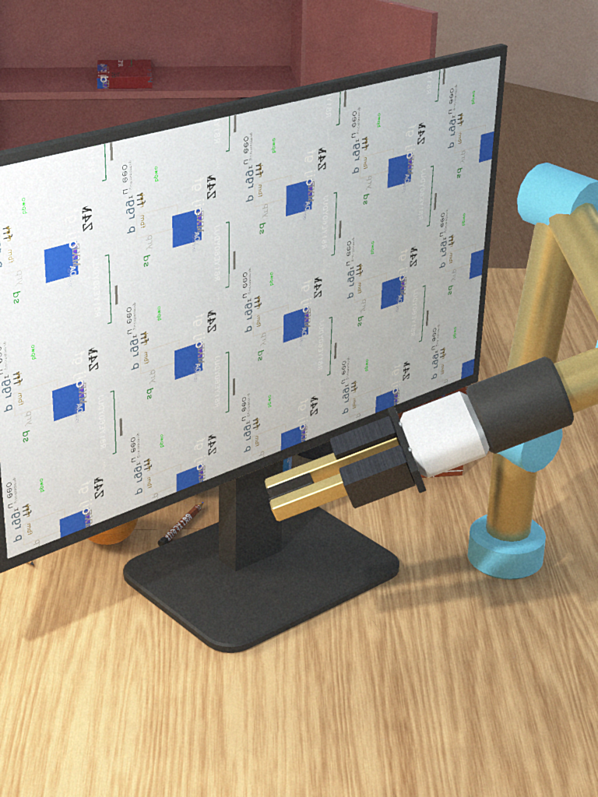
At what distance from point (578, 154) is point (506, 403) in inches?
142.70

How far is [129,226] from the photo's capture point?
45.24 inches

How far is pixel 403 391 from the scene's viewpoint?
56.67 inches

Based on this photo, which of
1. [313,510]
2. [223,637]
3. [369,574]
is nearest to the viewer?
[223,637]

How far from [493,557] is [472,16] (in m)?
4.23

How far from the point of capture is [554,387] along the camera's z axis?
115.0cm

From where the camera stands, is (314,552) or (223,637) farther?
(314,552)

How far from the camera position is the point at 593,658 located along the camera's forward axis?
130.3 cm

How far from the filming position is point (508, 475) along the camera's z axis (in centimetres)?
137.0

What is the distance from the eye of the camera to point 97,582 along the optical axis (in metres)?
1.39

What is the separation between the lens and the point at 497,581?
140.4 cm

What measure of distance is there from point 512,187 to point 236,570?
123.14 inches

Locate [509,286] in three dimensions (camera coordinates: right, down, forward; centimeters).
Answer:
(28.3, -15.0, 202.6)

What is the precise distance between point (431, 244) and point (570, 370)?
0.27 meters

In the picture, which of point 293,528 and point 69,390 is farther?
point 293,528

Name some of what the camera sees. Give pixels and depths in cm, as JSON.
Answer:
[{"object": "pencil", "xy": [181, 524], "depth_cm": 146.5}]

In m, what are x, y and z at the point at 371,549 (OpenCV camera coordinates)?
(0.068, 0.143, 1.429)

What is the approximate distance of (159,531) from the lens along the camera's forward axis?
57.72 inches
